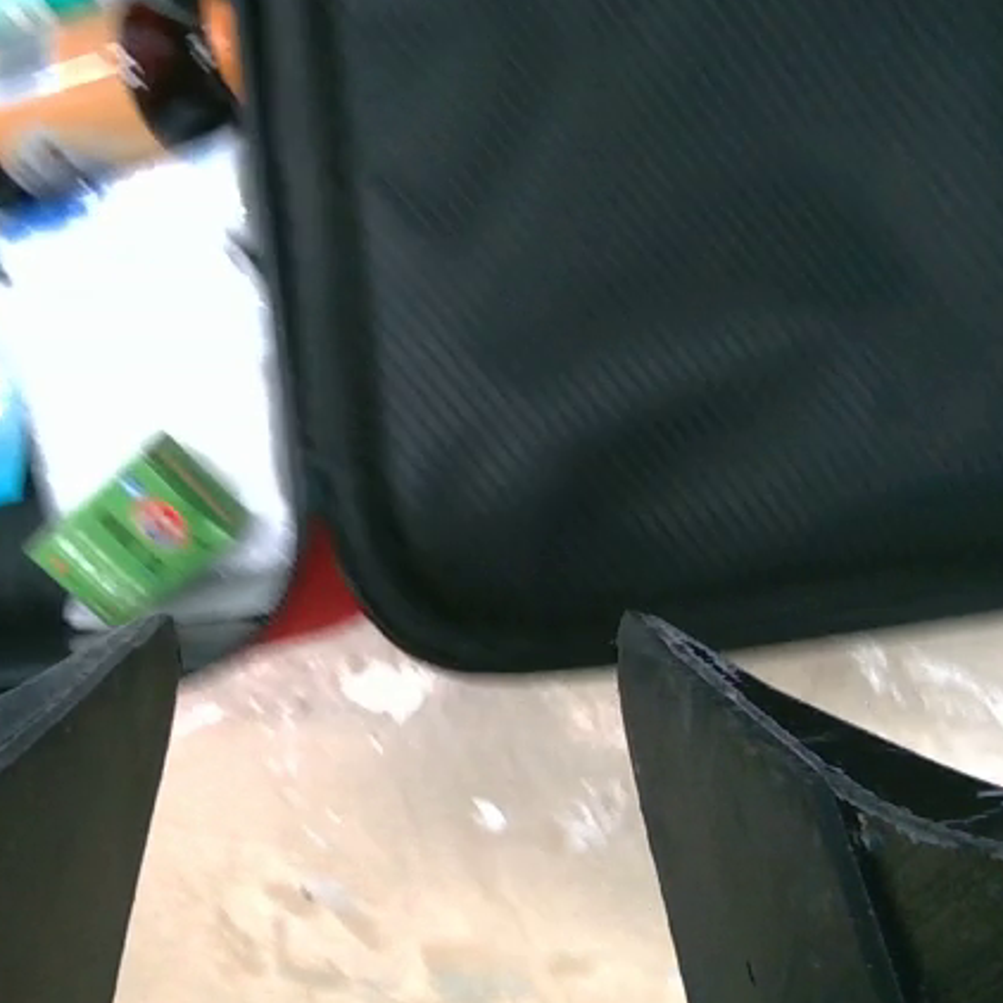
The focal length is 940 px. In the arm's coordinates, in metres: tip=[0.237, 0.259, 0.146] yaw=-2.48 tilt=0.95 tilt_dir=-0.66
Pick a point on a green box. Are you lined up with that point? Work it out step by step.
Green box: pixel (141, 528)
Going straight down, the gripper lands at: (462, 621)
Gap right in the picture ≈ -0.101 m
Gap up in the picture ≈ 0.020 m
Picture right, in the arm's axes = (cos(yaw), sin(yaw)) = (cos(-2.48), sin(-2.48)) = (-0.789, -0.614)
Picture up, in the arm's axes = (-sin(yaw), cos(yaw)) = (0.614, -0.789)
Move = gap right × picture right + gap up × picture up = -0.101 × (-0.789, -0.614) + 0.020 × (0.614, -0.789) = (0.092, 0.046) m
Goal = tip + move = (0.237, 0.259) + (0.092, 0.046) = (0.329, 0.305) m
Distance to move = √(0.092² + 0.046²) = 0.103 m
Lined up (within 0.02 m)? 0.103 ≥ 0.02, so no
